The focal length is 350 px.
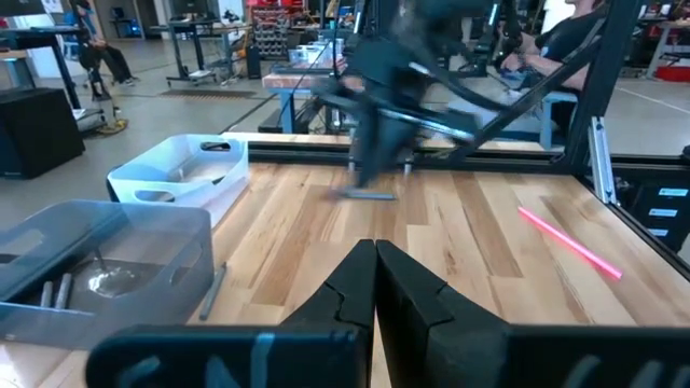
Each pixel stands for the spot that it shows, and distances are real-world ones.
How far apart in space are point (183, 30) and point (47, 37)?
181.1 centimetres

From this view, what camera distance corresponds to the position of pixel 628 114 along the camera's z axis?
3.51 metres

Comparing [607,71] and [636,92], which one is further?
[636,92]

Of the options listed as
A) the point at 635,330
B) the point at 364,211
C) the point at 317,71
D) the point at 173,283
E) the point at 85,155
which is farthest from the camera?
the point at 85,155

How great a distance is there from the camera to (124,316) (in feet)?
0.93

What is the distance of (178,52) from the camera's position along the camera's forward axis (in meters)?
4.82

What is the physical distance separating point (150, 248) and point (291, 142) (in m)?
0.40

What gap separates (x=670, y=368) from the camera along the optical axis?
0.124ft

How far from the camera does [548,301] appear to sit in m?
0.37

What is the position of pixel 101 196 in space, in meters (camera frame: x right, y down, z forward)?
(-1.656, -0.001, 2.335)

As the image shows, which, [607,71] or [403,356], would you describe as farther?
[607,71]

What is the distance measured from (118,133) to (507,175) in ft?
12.82

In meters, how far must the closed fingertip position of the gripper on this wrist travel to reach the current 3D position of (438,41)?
0.27

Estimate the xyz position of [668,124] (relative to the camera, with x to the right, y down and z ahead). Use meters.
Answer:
(2.994, -0.674, 3.218)

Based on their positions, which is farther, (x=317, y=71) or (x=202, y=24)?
(x=202, y=24)

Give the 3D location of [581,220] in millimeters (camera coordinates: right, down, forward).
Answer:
(347, 35, 513)

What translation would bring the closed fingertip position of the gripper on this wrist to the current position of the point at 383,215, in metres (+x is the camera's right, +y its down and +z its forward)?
(0.044, 0.008, 0.421)

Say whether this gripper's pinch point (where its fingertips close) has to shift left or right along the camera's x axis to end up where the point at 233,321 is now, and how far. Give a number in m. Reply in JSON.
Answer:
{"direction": "left", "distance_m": 0.124}

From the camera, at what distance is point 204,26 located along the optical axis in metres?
4.77

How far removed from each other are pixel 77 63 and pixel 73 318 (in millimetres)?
4564

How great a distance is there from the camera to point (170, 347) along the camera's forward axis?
3.6cm

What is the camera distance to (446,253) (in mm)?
445

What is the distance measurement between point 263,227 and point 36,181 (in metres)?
3.01

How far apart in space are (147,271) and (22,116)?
3074 mm

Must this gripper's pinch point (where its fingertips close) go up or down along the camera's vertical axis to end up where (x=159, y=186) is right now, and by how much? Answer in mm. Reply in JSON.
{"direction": "up", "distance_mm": 32}

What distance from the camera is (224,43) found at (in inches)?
190.92

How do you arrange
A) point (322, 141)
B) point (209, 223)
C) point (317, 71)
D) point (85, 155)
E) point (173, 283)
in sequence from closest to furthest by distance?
1. point (173, 283)
2. point (209, 223)
3. point (322, 141)
4. point (317, 71)
5. point (85, 155)
